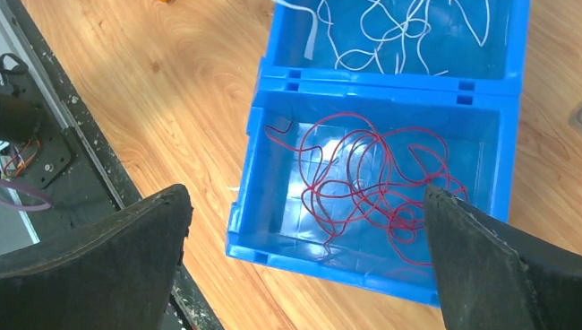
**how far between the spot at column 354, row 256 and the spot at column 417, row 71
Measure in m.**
Approximately 0.20 m

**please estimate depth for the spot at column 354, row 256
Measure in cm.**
Approximately 35 cm

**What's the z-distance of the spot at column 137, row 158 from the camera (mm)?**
Approximately 508 mm

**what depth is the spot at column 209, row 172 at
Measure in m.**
Approximately 0.47 m

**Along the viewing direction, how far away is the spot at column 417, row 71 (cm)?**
Approximately 39 cm

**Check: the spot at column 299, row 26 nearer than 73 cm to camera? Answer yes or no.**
Yes

